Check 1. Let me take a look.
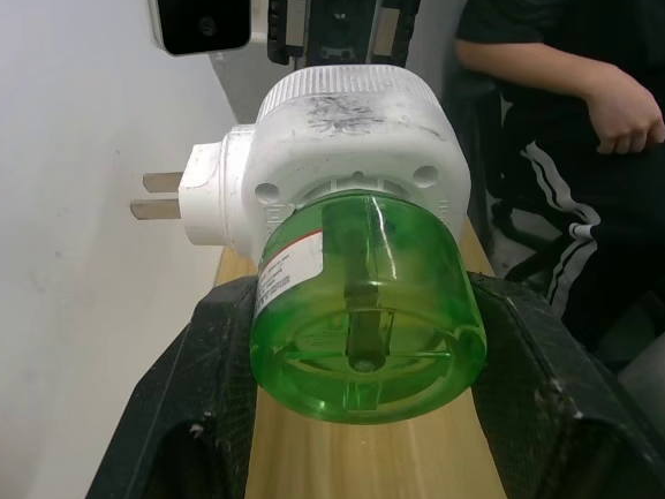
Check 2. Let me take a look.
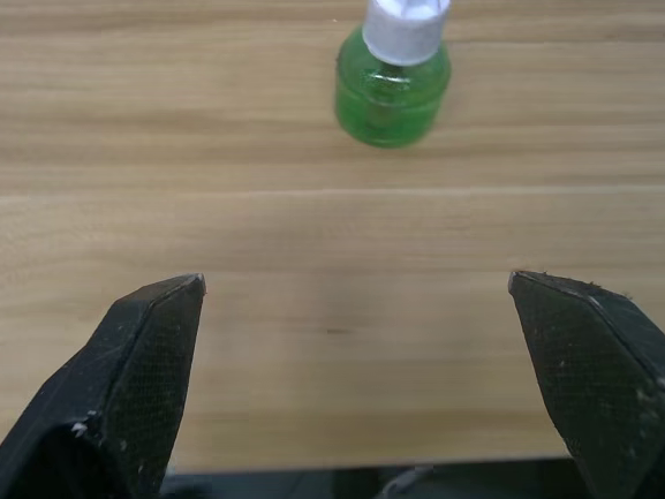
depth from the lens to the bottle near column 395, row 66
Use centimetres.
15.2
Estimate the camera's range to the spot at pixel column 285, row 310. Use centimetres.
15.1
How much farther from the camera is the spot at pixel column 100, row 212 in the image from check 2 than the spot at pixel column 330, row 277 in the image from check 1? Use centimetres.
9.2
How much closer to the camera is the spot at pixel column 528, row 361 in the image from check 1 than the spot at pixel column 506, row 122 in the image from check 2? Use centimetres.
13.1
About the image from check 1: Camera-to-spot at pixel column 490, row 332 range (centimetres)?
7.9
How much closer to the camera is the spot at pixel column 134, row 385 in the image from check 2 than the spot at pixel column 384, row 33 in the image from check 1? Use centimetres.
10.1
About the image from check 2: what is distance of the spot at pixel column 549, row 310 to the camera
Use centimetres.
8.6
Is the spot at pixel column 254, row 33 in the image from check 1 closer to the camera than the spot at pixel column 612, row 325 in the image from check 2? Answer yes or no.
no
